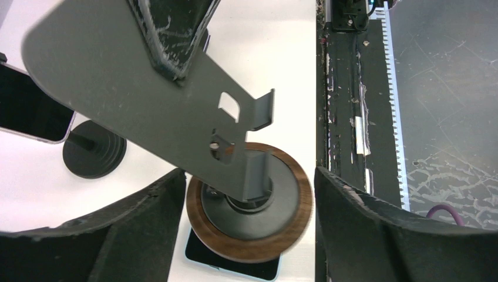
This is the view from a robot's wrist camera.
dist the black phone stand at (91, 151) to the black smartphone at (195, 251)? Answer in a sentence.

Going straight from the black phone stand at (91, 151) to the black smartphone at (195, 251) covers 25.6 cm.

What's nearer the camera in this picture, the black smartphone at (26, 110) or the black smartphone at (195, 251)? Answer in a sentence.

Of the two, the black smartphone at (26, 110) and the black smartphone at (195, 251), the one nearest the camera is the black smartphone at (26, 110).

